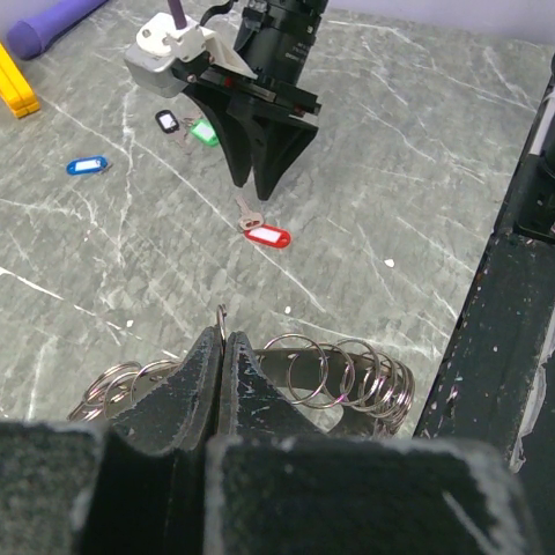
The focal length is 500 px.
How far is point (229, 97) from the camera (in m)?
0.398
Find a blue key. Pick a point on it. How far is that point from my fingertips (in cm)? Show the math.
Where the fingertips would meet: pixel (228, 339), depth ~ 14.9 cm
Blue key: pixel (87, 165), depth ~ 58.3 cm
Ahead = object depth - fingertip depth = 58.3 - 14.9 = 43.4 cm
Right of the fingertips ~ -18.3 cm
Down from the fingertips ~ -15.2 cm
Straight-line distance = sqrt(ahead**2 + right**2 + down**2) = sqrt(43.4**2 + (-18.3)**2 + (-15.2)**2) = 49.5 cm
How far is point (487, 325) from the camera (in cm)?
41.5
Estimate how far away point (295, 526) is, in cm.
3.0
